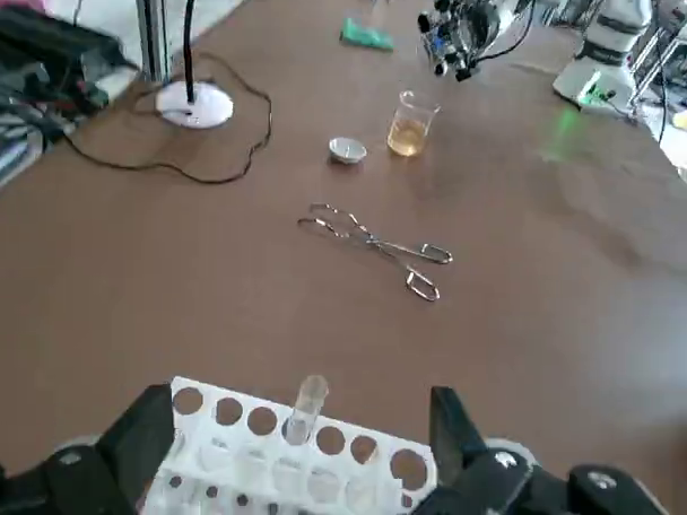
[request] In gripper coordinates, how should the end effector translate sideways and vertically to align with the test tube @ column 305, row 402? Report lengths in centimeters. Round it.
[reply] 1cm to the left, then 8cm down.
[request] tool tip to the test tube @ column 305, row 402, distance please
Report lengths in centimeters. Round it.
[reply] 16cm.
